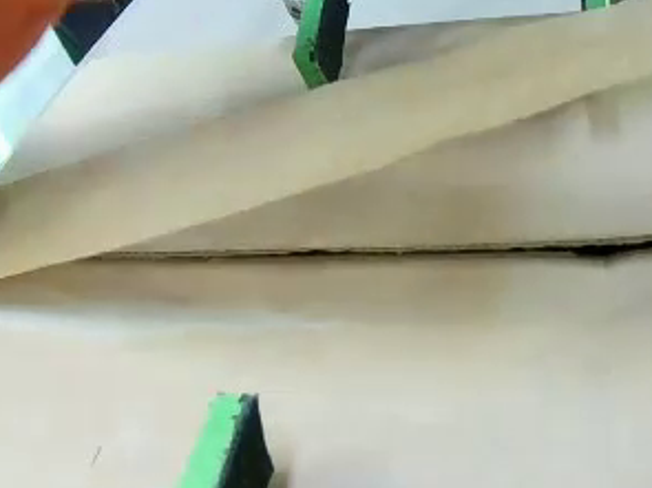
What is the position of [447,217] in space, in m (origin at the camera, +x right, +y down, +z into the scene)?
(0.032, -0.007, 0.213)

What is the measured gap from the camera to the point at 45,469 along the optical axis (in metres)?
0.186

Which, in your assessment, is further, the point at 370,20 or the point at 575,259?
the point at 370,20

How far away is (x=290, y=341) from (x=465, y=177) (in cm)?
6.8

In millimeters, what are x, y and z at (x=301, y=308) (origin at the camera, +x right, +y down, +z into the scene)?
(-6, 16, 205)

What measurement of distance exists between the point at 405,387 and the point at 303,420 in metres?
0.024

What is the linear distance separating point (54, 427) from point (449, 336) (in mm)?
103

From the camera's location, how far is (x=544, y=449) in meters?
0.159

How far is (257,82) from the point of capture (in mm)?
300

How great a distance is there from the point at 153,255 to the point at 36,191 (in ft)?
0.171

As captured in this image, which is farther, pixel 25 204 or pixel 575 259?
pixel 25 204

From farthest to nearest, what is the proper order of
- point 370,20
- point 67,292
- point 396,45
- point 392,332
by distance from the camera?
1. point 370,20
2. point 396,45
3. point 67,292
4. point 392,332

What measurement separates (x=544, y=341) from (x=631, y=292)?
0.083 ft

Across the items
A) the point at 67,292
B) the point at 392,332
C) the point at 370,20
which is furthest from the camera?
the point at 370,20

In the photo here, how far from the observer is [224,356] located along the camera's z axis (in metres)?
0.199

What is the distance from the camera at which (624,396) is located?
16.2cm

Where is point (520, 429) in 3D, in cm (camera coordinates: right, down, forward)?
(4.0, 4.0, 16.4)

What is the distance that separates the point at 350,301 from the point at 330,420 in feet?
0.118

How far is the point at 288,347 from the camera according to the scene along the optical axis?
7.75 inches

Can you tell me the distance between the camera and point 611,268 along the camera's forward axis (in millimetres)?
189

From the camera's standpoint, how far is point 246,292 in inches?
8.47

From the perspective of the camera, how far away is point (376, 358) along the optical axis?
18.7 centimetres

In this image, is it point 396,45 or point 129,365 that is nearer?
point 129,365
